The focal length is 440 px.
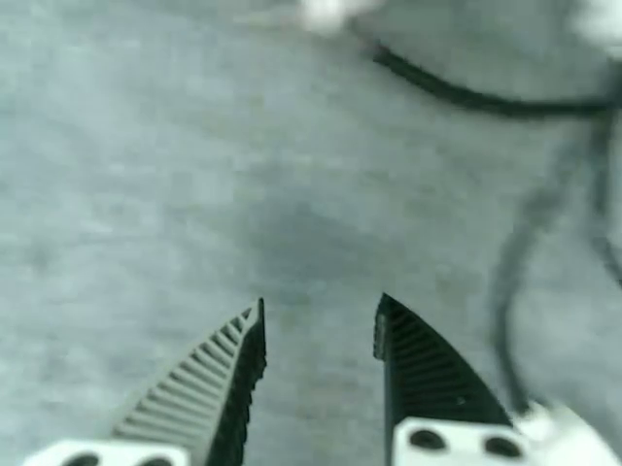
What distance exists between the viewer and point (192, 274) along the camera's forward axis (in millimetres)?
129

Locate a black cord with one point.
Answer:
(457,92)

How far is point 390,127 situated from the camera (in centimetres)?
12.3

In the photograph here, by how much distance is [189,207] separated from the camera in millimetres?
124

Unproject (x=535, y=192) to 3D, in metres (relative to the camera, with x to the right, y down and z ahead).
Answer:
(0.068, -0.012, 0.134)

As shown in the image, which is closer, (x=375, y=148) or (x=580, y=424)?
(x=375, y=148)

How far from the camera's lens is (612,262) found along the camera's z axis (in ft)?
0.47

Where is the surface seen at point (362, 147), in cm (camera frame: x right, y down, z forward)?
(1.5, -2.4, 12.4)

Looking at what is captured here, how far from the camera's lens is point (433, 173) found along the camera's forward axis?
0.13 m

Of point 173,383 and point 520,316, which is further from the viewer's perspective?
point 520,316

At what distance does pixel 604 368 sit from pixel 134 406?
15.7 centimetres

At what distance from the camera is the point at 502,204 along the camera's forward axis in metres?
0.13

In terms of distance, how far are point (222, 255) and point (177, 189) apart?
0.075 ft

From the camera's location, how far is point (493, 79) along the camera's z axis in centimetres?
12.3

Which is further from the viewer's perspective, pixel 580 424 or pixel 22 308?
pixel 580 424

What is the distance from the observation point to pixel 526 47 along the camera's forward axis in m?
0.12

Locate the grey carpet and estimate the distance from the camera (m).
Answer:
[147,194], 0.121 m

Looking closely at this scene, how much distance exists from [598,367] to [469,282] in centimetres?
6.2

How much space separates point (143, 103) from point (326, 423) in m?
0.12
